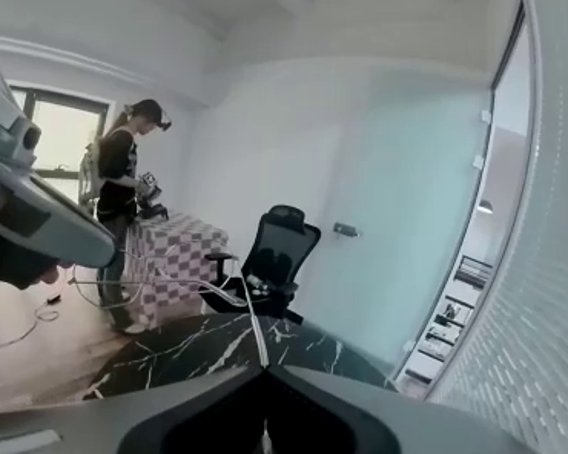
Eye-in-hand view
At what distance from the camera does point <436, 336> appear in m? Roughly 1.70m.
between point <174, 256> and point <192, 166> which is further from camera I'd go with point <192, 166>.
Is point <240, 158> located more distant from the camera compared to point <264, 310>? yes
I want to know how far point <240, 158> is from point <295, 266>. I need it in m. Roughly 1.35m.
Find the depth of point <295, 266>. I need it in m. Roughly 1.69m from the viewpoint.
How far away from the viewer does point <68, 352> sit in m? About 0.96m.
